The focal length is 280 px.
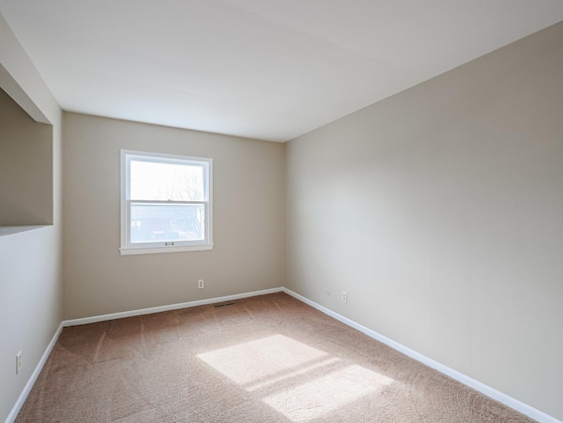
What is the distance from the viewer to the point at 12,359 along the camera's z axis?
187cm

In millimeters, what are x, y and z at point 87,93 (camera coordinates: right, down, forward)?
(-2012, -1221, 2851)

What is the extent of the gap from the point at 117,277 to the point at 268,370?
7.92 ft

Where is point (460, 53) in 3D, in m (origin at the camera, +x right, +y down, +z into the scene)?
(1.40, -1.23, 2.18)

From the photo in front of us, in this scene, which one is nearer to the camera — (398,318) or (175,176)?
(398,318)

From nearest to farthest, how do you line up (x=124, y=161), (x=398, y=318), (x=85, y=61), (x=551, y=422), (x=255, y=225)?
(x=551, y=422), (x=85, y=61), (x=398, y=318), (x=124, y=161), (x=255, y=225)

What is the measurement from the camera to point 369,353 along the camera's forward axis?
9.19ft

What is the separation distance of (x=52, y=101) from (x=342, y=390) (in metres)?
3.94

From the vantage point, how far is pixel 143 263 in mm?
3804

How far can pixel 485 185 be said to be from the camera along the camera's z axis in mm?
2199

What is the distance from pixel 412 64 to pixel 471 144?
32.4 inches

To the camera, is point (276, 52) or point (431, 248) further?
point (431, 248)

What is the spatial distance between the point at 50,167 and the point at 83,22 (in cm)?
167

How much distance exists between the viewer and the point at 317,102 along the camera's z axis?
314 centimetres

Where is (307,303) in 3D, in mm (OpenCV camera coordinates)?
(391, 1409, 4250)

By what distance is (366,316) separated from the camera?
3.23 metres

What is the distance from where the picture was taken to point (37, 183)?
9.06 feet

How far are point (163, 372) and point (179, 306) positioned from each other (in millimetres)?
1619

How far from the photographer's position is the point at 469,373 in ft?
7.54

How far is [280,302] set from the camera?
169 inches

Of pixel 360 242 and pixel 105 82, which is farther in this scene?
pixel 360 242

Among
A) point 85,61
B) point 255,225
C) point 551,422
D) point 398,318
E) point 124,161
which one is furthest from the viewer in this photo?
point 255,225

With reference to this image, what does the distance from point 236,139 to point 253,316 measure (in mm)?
2714
